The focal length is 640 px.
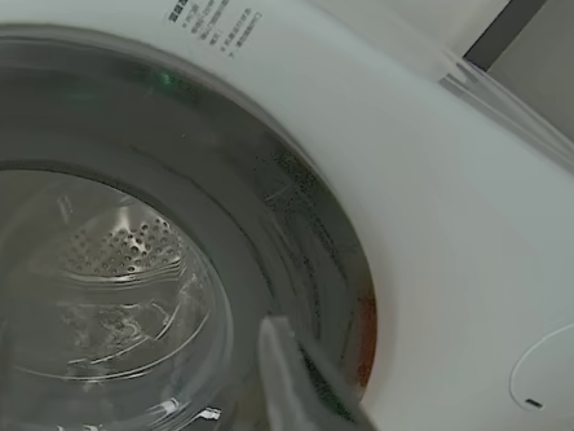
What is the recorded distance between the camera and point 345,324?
46.5 centimetres

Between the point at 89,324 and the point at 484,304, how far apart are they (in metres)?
0.324

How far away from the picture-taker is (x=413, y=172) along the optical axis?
0.460 m

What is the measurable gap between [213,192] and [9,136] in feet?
0.431

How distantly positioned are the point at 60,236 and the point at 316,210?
219 mm

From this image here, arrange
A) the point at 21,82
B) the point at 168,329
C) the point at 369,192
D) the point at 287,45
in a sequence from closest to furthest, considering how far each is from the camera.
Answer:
the point at 21,82
the point at 287,45
the point at 369,192
the point at 168,329

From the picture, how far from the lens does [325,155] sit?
17.46 inches

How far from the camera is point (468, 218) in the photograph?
0.485 metres

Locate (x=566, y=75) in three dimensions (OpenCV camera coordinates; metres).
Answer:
(0.336, -0.168, 0.922)

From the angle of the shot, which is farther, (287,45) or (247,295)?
(247,295)

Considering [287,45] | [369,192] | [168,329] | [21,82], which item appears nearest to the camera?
[21,82]

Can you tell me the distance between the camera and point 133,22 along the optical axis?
0.383 metres

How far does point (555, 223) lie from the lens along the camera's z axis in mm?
498

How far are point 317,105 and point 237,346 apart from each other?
199 millimetres

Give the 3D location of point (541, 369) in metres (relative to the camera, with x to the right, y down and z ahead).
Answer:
(0.203, 0.127, 0.571)

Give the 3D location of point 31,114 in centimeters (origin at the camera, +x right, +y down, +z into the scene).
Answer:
(-14.8, -6.1, 36.4)

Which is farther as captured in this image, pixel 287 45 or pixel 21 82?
pixel 287 45

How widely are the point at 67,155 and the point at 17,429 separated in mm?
325

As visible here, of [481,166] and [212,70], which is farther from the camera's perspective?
[481,166]

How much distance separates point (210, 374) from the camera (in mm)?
548

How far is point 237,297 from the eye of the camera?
47.3cm

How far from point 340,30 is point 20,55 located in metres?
0.185

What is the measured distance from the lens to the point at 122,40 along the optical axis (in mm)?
377
